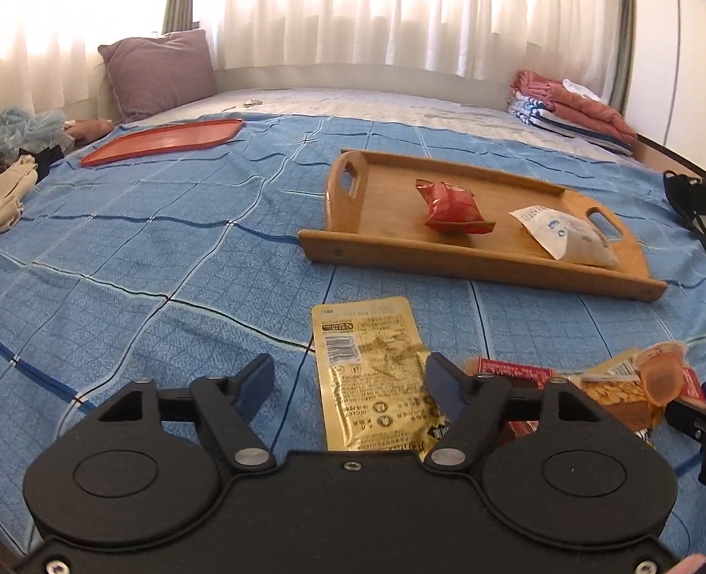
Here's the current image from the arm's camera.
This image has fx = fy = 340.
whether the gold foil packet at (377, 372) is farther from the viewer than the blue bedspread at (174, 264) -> no
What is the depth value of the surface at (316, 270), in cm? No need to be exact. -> ~25 cm
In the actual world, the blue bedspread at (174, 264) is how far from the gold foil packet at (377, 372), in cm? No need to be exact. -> ~18 cm
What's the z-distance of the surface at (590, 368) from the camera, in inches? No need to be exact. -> ~7 in
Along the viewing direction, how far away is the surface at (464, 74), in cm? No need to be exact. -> ~128 cm
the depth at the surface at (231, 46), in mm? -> ~1292 mm
